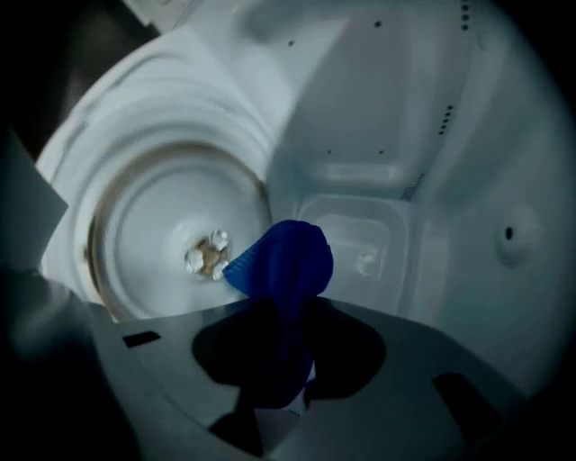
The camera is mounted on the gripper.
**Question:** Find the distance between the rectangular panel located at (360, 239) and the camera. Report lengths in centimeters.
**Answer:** 20 centimeters.

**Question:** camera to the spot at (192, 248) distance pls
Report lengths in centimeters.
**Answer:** 9 centimeters.

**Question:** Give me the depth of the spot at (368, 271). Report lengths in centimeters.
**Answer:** 19 centimeters.

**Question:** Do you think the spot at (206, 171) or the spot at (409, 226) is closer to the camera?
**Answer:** The spot at (206, 171).

